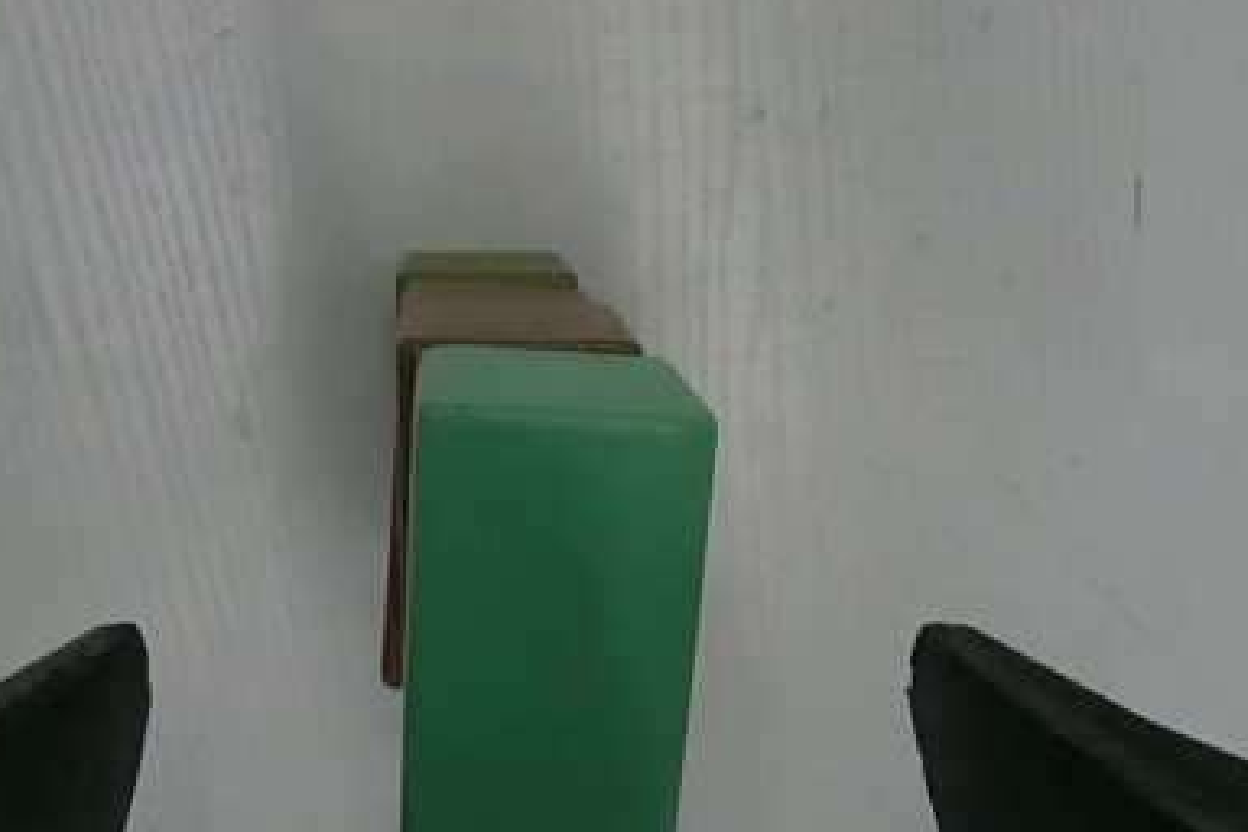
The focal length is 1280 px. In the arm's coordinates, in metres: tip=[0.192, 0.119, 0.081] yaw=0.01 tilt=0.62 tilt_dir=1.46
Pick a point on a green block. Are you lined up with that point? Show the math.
Green block: at (560, 466)
Going straight down, the gripper lands at: (540, 622)
Gap right in the picture ≈ 0.000 m
Gap up in the picture ≈ 0.025 m
Picture right, in the arm's axes = (cos(yaw), sin(yaw)) = (cos(0.01), sin(0.01)) = (1.000, 0.010)
Picture up, in the arm's axes = (-sin(yaw), cos(yaw)) = (-0.010, 1.000)
Move = gap right * picture right + gap up * picture up = 0.000 * (1.000, 0.010) + 0.025 * (-0.010, 1.000) = (0.000, 0.025) m
Target = tip + move = (0.192, 0.119) + (0.000, 0.025) = (0.192, 0.144) m
Length of the move = sqrt(0.000^2 + 0.025^2) = 0.025 m
Lined up (within 0.02 m)? 0.025 >= 0.02, so no
